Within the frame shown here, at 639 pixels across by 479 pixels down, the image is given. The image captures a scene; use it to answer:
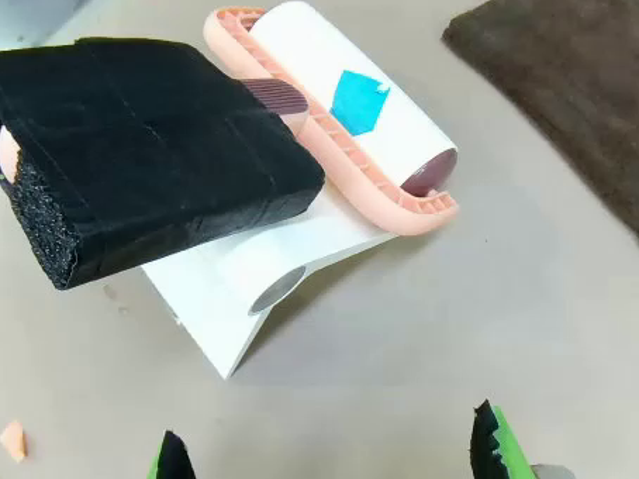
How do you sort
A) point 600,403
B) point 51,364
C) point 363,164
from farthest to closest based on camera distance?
1. point 51,364
2. point 600,403
3. point 363,164

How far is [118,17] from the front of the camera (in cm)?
29.9

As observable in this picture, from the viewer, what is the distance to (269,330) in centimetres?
24.1

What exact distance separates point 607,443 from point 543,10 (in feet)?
0.772

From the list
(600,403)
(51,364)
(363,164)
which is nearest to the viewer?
(363,164)

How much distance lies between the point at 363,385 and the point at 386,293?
0.146 ft

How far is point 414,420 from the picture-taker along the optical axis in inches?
8.79

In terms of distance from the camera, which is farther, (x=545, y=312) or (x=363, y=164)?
(x=545, y=312)

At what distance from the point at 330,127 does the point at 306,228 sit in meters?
0.044

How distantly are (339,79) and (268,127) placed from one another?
52 mm

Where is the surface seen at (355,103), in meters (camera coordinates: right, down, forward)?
(0.014, -0.052, 0.190)

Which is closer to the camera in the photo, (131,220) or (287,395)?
(131,220)

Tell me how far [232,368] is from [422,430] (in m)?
0.095

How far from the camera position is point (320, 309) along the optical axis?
24.1 centimetres

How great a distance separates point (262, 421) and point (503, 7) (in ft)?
0.847

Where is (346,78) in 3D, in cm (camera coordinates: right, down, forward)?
(1.1, -6.3, 19.3)

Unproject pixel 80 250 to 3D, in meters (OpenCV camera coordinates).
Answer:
(-0.049, 0.001, 0.096)

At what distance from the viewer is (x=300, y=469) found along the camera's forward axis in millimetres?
224

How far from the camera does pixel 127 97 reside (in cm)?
12.9

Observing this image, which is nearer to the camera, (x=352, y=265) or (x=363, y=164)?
(x=363, y=164)

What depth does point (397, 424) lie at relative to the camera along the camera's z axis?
0.224 meters

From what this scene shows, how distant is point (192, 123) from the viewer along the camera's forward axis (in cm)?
13.7

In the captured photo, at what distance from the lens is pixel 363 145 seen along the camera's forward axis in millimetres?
187
